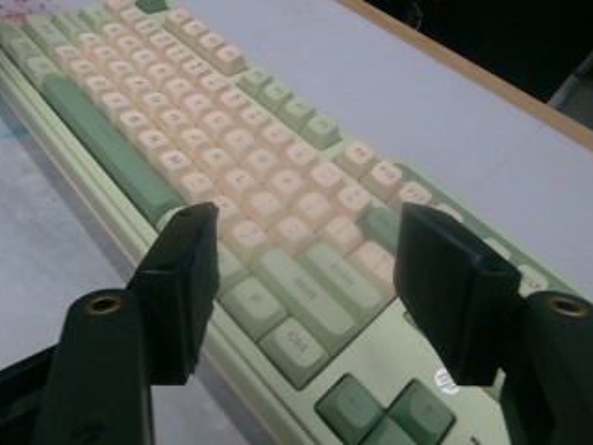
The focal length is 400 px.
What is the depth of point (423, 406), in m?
0.14
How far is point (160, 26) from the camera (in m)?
0.29
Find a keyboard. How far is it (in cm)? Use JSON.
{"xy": [171, 125], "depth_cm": 21.7}
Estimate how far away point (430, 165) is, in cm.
29.5
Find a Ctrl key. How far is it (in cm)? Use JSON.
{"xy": [297, 355], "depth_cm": 14.8}
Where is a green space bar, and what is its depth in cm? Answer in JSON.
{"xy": [152, 195], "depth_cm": 18.4}
